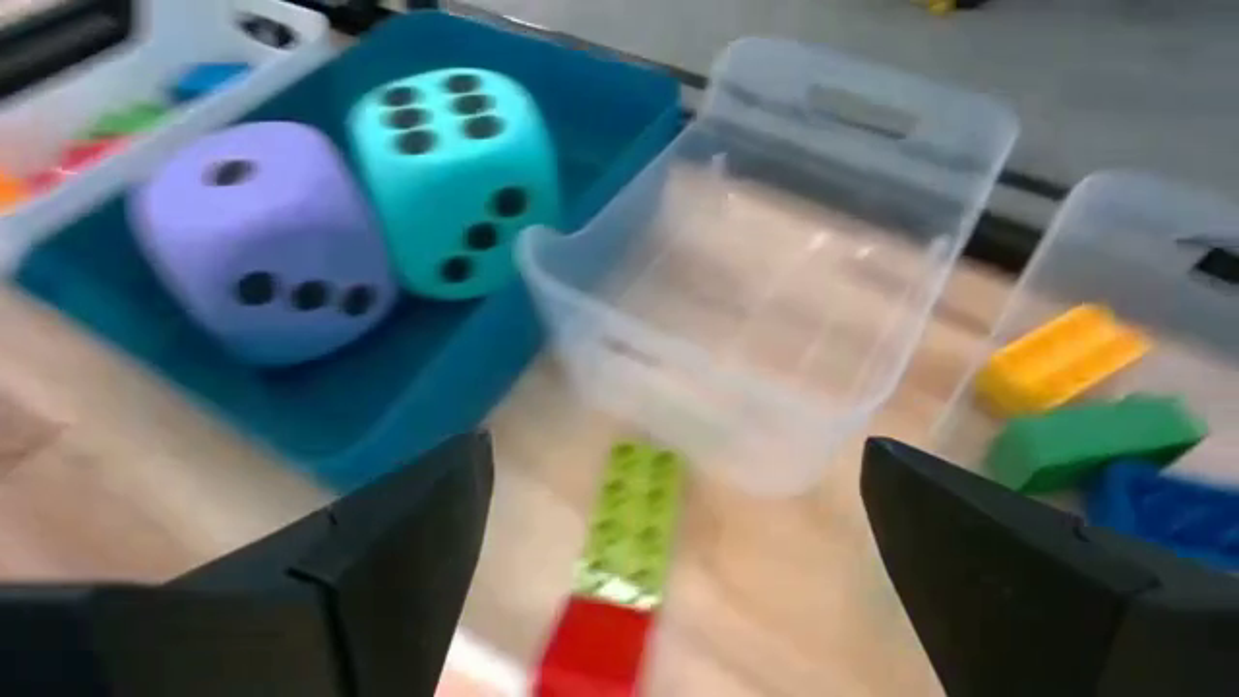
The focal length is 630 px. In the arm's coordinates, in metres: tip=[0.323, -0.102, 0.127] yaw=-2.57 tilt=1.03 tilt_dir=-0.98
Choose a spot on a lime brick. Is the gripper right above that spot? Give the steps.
Lime brick: pixel (630, 521)
Where the gripper would land: (666, 656)
Error right in the picture: about -0.012 m
Error up in the picture: about 0.047 m
Picture right, in the arm's axes = (cos(yaw), sin(yaw)) = (cos(-2.57), sin(-2.57)) = (-0.841, -0.541)
Picture up, in the arm's axes = (-sin(yaw), cos(yaw)) = (0.541, -0.841)
Move = error right * picture right + error up * picture up = -0.012 * (-0.841, -0.541) + 0.047 * (0.541, -0.841) = (0.036, -0.033) m
New position = tip + move = (0.323, -0.102) + (0.036, -0.033) = (0.359, -0.135) m
Length of the move = sqrt(0.036^2 + (-0.033)^2) = 0.049 m
Lined up (within 0.02 m)? 0.049 >= 0.02, so no
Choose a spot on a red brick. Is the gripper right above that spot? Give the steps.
Red brick: pixel (585, 649)
Where the gripper would land: (666, 656)
Error right in the picture: about -0.028 m
Error up in the picture: about 0.000 m
Picture right, in the arm's axes = (cos(yaw), sin(yaw)) = (cos(-2.57), sin(-2.57)) = (-0.841, -0.541)
Picture up, in the arm's axes = (-sin(yaw), cos(yaw)) = (0.541, -0.841)
Move = error right * picture right + error up * picture up = -0.028 * (-0.841, -0.541) + 0.000 * (0.541, -0.841) = (0.024, 0.015) m
New position = tip + move = (0.323, -0.102) + (0.024, 0.015) = (0.347, -0.087) m
Length of the move = sqrt(0.024^2 + 0.015^2) = 0.028 m
Lined up (within 0.02 m)? 0.028 >= 0.02, so no
